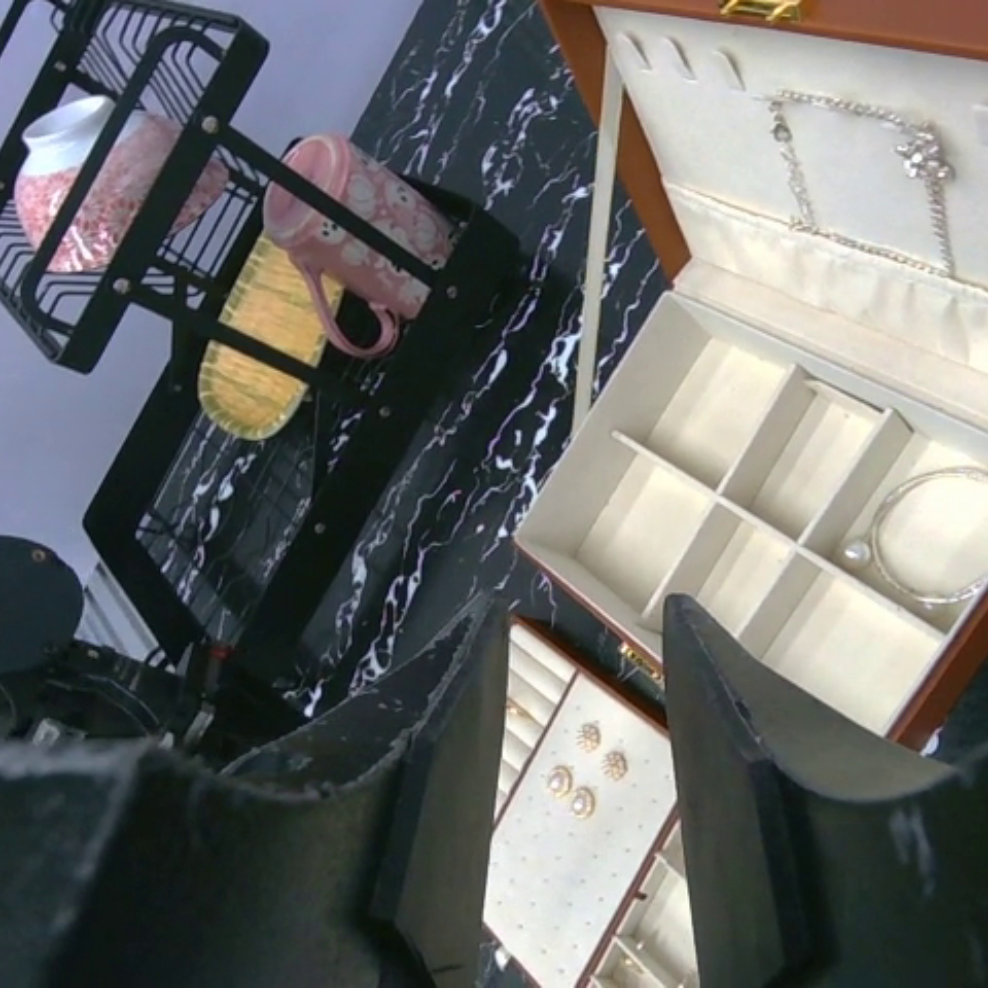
How far are the gripper fingertips from the box at [902, 204]? Measure in centimetres.

approximately 22.7 centimetres

